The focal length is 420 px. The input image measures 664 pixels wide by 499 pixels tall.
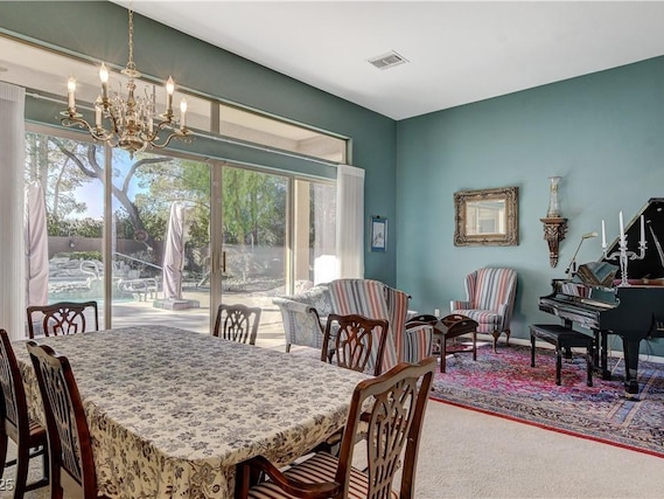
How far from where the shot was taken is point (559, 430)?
9.83 feet

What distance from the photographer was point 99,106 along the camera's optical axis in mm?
2198

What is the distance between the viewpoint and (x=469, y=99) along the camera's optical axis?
6310mm

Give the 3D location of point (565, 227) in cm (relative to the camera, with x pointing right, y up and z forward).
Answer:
(303, 29, 560)

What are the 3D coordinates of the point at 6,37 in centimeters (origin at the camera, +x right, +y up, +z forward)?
(-253, 164, 323)

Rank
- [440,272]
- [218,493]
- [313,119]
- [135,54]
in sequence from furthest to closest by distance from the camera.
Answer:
[440,272], [313,119], [135,54], [218,493]

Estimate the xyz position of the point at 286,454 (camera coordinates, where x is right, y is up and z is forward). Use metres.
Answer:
(-0.14, -0.62, 1.28)

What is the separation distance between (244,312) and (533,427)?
220 centimetres

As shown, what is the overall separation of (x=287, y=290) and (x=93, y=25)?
3.58m

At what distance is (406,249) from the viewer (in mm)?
7196

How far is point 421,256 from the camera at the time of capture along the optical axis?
276 inches

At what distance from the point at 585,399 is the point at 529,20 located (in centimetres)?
347

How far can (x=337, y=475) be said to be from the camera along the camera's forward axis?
1.10 m

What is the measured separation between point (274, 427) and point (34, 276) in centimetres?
317

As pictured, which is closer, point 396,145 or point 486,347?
point 486,347

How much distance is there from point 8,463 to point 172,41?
3.78 m

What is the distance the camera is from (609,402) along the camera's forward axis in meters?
3.54

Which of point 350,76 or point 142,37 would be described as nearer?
point 142,37

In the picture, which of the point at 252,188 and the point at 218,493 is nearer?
the point at 218,493

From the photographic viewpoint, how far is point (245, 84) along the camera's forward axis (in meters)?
4.92

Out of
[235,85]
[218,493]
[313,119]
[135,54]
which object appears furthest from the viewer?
[313,119]

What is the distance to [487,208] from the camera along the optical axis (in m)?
6.33

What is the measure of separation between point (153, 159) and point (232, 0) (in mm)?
1672
